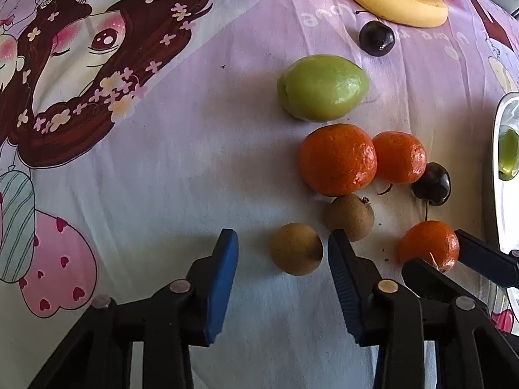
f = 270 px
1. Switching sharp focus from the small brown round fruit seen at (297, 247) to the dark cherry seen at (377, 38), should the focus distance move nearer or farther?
farther
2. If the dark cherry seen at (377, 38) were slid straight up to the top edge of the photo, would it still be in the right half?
yes
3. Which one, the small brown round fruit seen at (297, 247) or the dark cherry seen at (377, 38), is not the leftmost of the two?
the dark cherry
